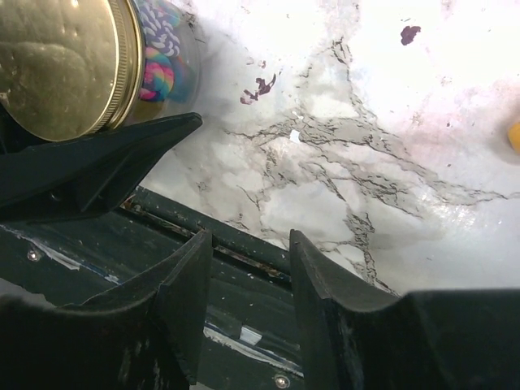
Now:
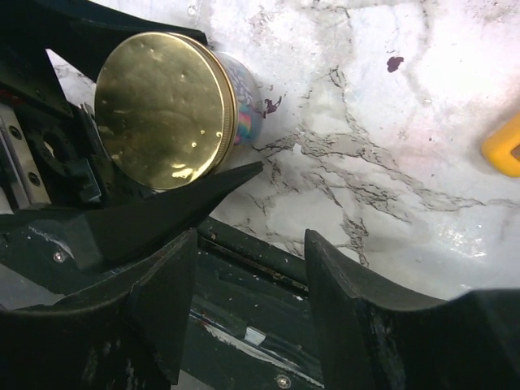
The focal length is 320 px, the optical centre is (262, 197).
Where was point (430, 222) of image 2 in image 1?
[443, 217]
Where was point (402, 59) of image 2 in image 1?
[419, 29]
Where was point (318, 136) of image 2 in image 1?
[319, 120]
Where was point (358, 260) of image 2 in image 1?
[362, 258]
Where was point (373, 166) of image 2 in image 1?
[381, 155]
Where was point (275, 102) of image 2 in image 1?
[268, 82]
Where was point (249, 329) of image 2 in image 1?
[244, 328]
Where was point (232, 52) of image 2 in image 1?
[216, 21]
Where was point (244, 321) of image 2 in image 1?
[239, 320]
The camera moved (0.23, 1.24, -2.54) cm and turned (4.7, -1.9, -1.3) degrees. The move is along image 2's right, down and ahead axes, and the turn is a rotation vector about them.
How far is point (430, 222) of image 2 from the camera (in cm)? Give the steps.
Match in image 1: (443, 217)
Lens distortion: small
With the camera's turn undone = (443, 217) rotated by (-4.7, 1.9, 1.3) degrees = (458, 249)
Parallax in x = 458 − 430 = 28 px
Pixels from centre = 458 − 262 = 196 px
Depth = (focal length × move right − pixels from centre × move ahead) / parallax = (320 × 0.23 − 196 × (-2.54)) / 28 = (73.6 − (-497.84)) / 28 = 571.44 / 28 = 20.4 cm
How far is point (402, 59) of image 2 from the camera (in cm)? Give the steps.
Match in image 1: (419, 29)
Lens distortion: small
With the camera's turn undone = (419, 29) rotated by (-4.7, 1.9, 1.3) degrees = (429, 62)
Parallax in x = 429 − 402 = 27 px
Pixels from centre = 429 − 262 = 167 px
Depth = (focal length × move right − pixels from centre × move ahead) / parallax = (320 × 0.23 − 167 × (-2.54)) / 27 = (73.6 − (-424.18)) / 27 = 497.78 / 27 = 18.4 cm
